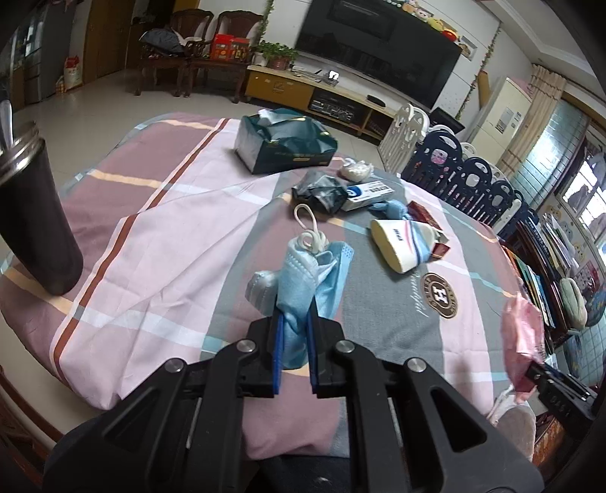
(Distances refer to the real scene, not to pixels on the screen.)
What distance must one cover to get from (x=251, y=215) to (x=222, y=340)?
0.468 ft

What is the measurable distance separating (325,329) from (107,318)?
0.632 ft

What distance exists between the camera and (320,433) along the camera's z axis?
0.142 metres

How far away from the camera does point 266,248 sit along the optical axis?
258mm

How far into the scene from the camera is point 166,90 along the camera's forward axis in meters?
1.876

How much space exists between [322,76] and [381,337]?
255.3 cm

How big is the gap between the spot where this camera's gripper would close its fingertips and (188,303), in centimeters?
10.1

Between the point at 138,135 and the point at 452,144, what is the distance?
1705 millimetres

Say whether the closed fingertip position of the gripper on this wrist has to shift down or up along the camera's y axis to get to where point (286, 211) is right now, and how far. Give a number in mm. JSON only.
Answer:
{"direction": "up", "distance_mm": 77}

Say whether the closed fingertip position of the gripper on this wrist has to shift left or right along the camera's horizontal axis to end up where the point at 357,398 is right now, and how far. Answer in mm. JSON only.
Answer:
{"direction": "right", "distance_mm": 17}

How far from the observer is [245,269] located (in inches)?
9.17

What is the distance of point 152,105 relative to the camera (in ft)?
5.168

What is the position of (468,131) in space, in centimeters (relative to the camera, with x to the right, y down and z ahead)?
(221.1, -142.4, 205.9)

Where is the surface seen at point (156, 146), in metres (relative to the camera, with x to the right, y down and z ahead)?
(-0.239, -0.171, 0.332)

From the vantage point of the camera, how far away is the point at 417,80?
182.6cm

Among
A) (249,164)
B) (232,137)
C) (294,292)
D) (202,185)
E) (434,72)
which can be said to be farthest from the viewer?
(434,72)

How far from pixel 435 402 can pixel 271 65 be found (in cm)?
247.1

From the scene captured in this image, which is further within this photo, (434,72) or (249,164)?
(434,72)

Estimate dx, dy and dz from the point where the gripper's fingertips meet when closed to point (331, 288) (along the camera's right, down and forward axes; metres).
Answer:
(0.022, -0.009, 0.001)

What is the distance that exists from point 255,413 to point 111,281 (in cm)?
17.8

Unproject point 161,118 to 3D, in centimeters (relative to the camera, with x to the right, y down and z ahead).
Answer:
(-29.3, -27.9, 40.2)

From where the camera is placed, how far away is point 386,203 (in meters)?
0.361

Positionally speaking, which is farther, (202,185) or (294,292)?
(202,185)

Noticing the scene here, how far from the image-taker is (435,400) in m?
0.048

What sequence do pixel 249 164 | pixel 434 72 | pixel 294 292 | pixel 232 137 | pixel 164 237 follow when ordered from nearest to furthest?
pixel 294 292, pixel 164 237, pixel 249 164, pixel 232 137, pixel 434 72

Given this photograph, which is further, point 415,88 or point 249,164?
point 415,88

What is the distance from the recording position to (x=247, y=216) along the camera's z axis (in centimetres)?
27.9
